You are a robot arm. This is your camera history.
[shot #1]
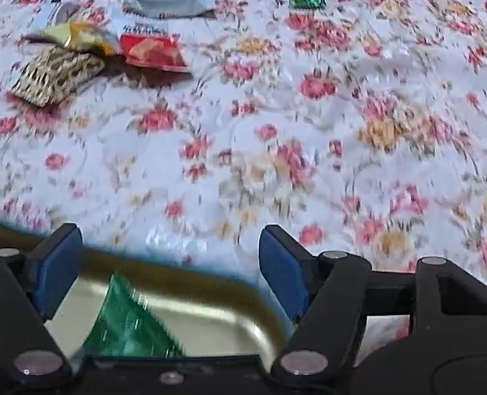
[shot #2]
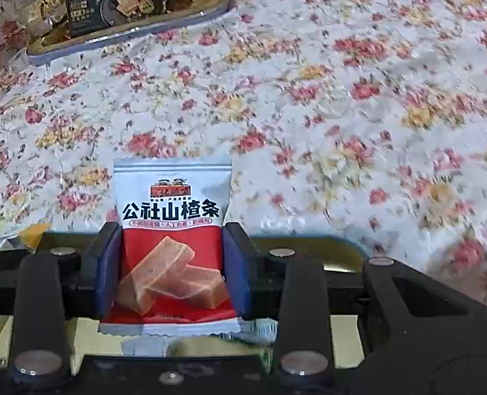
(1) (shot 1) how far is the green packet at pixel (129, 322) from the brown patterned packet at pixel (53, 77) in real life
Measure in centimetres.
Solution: ~17.8 cm
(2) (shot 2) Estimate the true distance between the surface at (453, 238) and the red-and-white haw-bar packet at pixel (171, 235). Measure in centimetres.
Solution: ~21.8 cm
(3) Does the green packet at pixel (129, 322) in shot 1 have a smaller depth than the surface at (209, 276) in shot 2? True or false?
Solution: false
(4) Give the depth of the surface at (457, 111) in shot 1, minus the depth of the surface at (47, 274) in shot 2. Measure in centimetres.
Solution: 22.3 cm
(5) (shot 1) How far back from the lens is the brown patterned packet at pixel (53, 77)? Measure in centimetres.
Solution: ~28.3 cm
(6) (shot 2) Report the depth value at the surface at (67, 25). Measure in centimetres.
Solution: ~57.3 cm
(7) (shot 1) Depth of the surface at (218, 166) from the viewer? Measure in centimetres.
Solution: ~26.8 cm
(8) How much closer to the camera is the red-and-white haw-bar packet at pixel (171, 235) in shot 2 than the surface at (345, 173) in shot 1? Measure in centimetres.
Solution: 12.5 cm
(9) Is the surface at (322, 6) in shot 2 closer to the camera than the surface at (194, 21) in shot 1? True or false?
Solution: false
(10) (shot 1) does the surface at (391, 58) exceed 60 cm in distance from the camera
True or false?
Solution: false
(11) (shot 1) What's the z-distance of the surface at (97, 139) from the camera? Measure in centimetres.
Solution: ~27.7 cm
